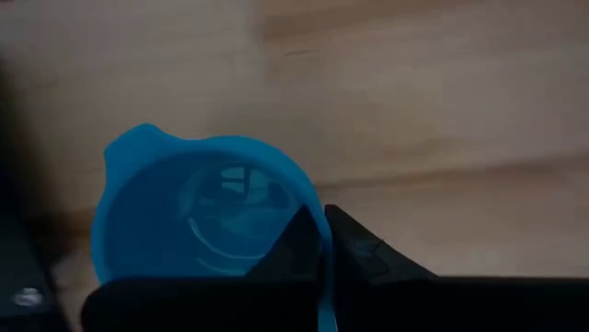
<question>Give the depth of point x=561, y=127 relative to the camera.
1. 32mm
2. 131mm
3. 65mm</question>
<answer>2</answer>
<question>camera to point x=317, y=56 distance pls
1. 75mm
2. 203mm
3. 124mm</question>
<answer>3</answer>
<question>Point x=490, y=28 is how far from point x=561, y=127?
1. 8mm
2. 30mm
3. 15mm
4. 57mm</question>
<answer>4</answer>
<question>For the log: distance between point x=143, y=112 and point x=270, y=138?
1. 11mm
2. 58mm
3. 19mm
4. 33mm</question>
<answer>2</answer>
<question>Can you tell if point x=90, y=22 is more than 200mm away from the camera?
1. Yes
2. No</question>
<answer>2</answer>
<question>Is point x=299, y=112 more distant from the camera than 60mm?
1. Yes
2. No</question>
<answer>1</answer>
